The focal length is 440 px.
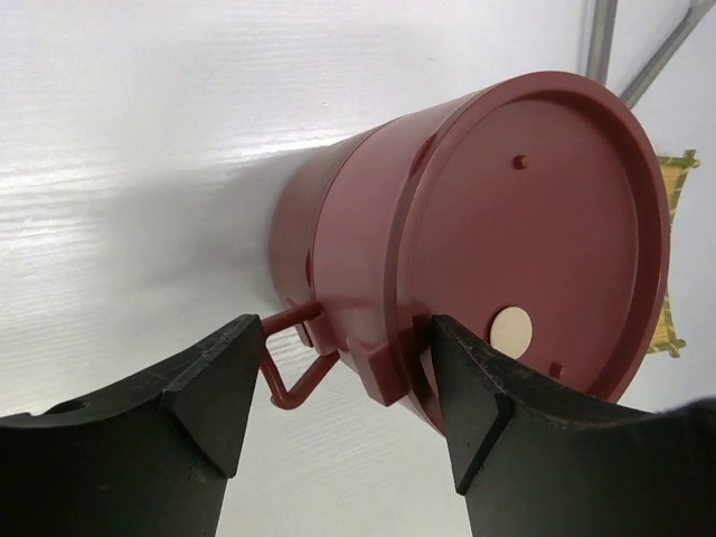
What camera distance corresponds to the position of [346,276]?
6.15 inches

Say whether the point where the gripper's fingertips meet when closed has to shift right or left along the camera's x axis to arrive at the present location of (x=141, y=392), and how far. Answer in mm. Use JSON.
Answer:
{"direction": "left", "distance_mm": 36}

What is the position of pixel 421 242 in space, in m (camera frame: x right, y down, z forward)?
(0.019, -0.010, 0.141)

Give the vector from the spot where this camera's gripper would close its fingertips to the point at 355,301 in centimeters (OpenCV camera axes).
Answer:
(0.4, -0.7, 0.2)

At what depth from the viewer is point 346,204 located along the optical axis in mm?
164

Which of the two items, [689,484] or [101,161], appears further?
[101,161]

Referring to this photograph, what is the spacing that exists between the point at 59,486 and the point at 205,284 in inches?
8.43

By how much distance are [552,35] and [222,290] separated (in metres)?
0.346

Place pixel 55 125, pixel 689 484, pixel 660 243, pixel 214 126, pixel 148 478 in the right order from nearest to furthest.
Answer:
pixel 689 484 → pixel 148 478 → pixel 660 243 → pixel 55 125 → pixel 214 126

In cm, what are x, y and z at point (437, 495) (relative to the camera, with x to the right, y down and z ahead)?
(6.5, 18.7, 36.9)

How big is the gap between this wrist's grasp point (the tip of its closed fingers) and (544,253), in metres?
0.083

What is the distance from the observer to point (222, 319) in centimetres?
26.9

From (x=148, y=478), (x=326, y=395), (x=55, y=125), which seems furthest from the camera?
(x=326, y=395)

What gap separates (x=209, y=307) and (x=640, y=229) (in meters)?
0.232

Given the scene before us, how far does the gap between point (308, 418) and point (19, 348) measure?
17.2 cm

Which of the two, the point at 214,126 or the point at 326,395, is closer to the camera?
the point at 214,126

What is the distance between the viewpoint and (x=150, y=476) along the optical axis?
0.237ft

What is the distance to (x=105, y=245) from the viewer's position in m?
0.234

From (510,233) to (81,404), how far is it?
0.138 meters

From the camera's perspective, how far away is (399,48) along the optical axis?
1.000ft

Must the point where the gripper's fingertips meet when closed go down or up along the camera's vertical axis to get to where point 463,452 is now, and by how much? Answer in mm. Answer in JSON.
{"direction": "down", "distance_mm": 26}

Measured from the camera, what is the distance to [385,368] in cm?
13.9

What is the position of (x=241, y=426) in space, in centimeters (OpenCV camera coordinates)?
(-3.5, 4.4, 12.6)

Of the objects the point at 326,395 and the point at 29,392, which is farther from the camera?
the point at 326,395

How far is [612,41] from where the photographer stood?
406 mm

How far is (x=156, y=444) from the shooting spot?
7.5 centimetres

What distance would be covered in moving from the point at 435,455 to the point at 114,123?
12.94 inches
